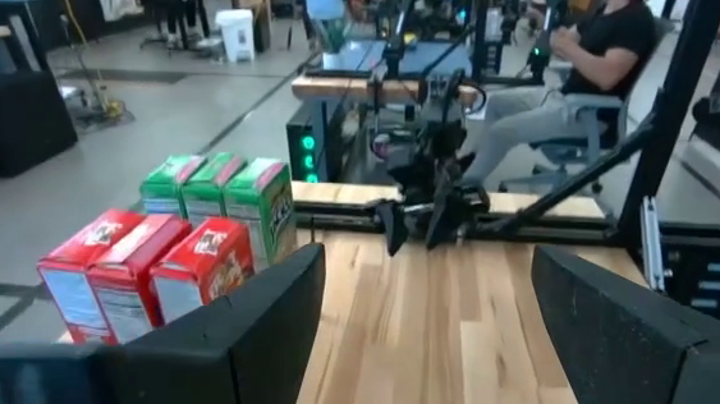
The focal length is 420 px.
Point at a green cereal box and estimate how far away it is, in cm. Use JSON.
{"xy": [258, 201], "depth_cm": 39.9}
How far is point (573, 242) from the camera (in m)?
0.782
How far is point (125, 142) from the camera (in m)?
3.177
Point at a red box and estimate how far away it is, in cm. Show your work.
Pixel: (205, 266)
Edge pixels: (156, 288), (248, 239)
Apparent span = √((248 − 156)² + (288 − 239)²) = 104 px
Actual span ≈ 7.7 cm
Depth = focal length × actual span ÷ apparent span = 420 × 7.7 ÷ 104 = 31.1 cm
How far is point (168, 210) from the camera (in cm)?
41.4
